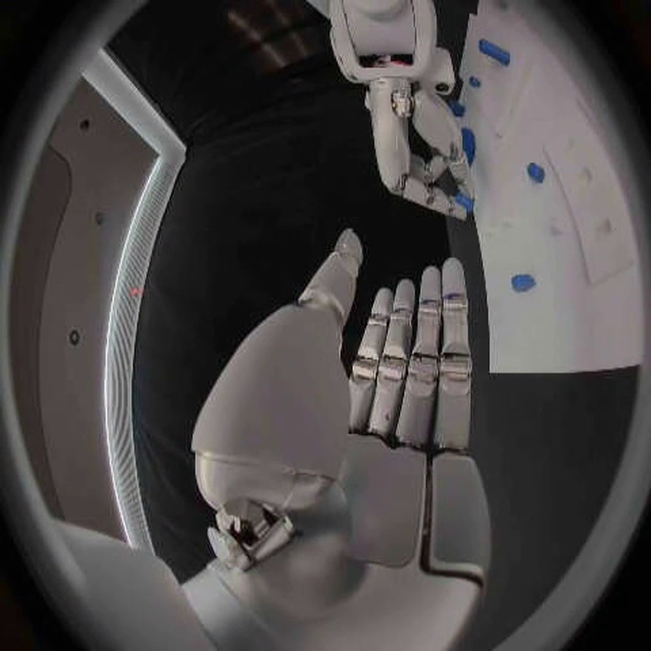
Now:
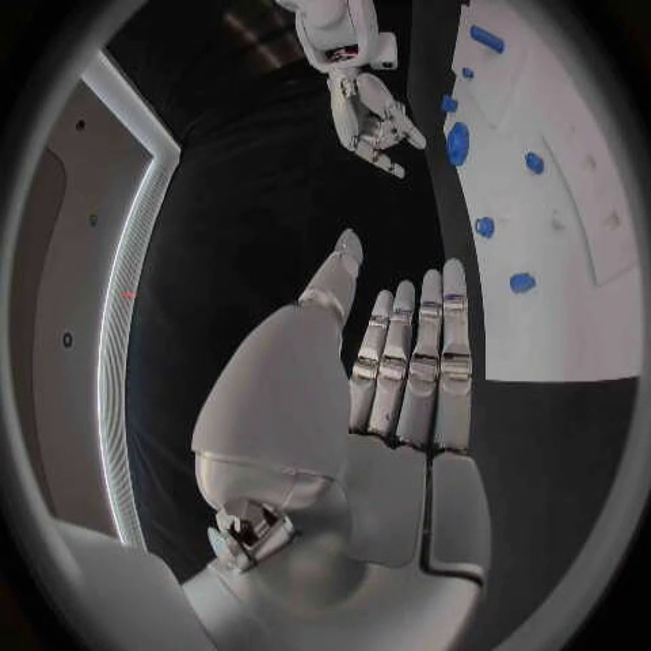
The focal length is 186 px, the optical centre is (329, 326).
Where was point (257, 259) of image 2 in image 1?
[264, 257]
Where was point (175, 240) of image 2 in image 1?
[181, 238]
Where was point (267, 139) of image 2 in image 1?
[272, 137]
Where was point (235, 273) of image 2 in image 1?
[242, 270]
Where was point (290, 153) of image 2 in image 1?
[296, 152]
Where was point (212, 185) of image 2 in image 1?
[217, 183]
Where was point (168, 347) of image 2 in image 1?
[176, 344]
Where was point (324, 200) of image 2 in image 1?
[330, 198]
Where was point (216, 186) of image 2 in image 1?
[221, 184]
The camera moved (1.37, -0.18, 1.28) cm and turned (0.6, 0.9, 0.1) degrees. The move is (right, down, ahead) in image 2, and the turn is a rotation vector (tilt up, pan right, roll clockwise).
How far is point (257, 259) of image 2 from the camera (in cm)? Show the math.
In image 1: (264, 257)
Lens distortion: too large to triangulate
Estimated depth ~ 69.0 cm
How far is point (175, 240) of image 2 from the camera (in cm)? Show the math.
In image 1: (181, 238)
Lens distortion: too large to triangulate
Estimated depth ~ 77.8 cm
